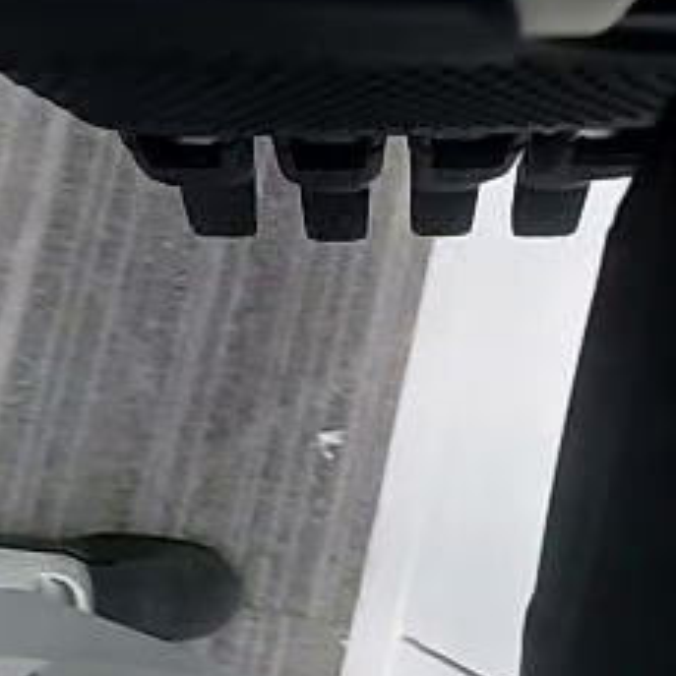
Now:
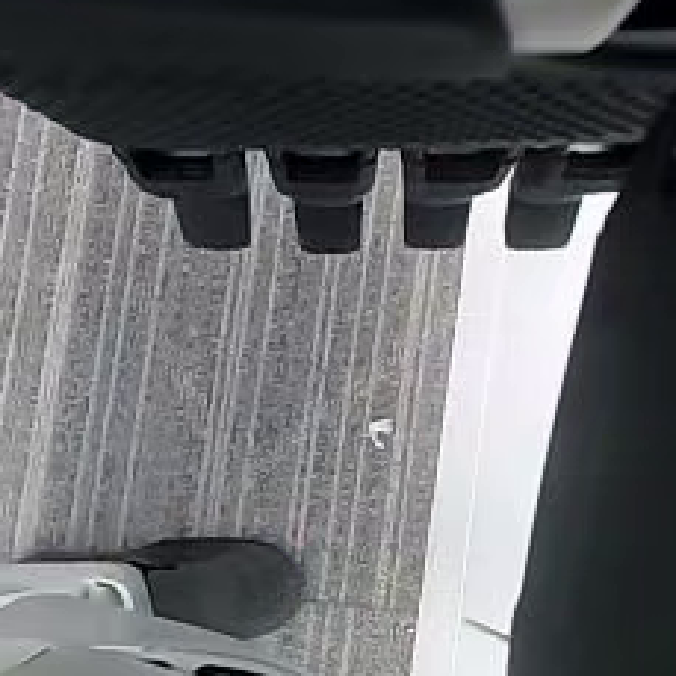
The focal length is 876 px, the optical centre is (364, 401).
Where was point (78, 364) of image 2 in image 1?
[29, 345]
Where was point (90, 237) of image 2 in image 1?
[54, 216]
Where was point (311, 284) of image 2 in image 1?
[275, 289]
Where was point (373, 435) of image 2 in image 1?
[323, 445]
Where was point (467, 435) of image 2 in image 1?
[418, 453]
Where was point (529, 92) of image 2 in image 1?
on the gripper
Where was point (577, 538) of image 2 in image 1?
on the gripper
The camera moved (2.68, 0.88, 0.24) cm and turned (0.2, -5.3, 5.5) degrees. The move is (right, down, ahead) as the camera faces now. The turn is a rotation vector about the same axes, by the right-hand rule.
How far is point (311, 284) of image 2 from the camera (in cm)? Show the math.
Same point in image 1: (275, 289)
Lens distortion: small
Corrected for the turn = (275, 289) rotated by (-0.2, 5.3, -5.5) degrees = (346, 298)
Shift in x = 346 - 311 = 35 px
Pixels from centre = 346 - 364 = -18 px
Depth = (focal length * move right - pixels from centre * move ahead) / shift = (876 * 2.68 - (-18) * 0.24) / 35 = (2347.68 - (-4.32)) / 35 = 2352 / 35 = 67.2 cm
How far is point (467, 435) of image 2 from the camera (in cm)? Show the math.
Same point in image 1: (418, 453)
Lens distortion: small
Corrected for the turn = (418, 453) rotated by (-0.2, 5.3, -5.5) degrees = (505, 447)
Shift in x = 505 - 467 = 38 px
Pixels from centre = 505 - 364 = 141 px
Depth = (focal length * move right - pixels from centre * move ahead) / shift = (876 * 2.68 - 141 * 0.24) / 38 = (2347.68 - 33.84) / 38 = 2313.84 / 38 = 60.9 cm
